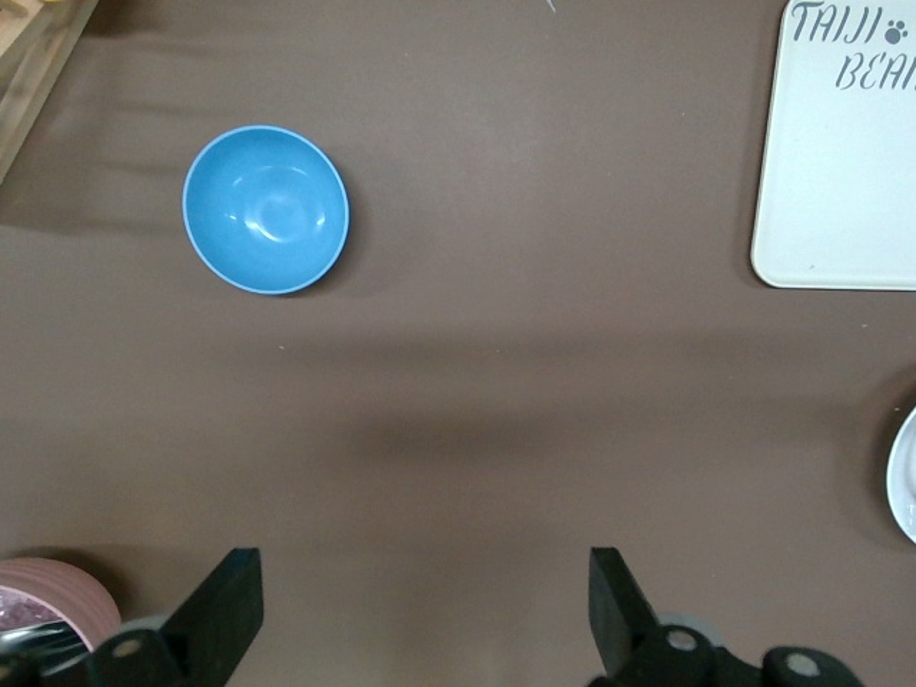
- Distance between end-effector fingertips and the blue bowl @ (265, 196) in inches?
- ~16.2 in.
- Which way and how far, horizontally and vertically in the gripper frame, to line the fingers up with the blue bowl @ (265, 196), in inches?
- Left: 6.5 in, then up: 6.6 in.
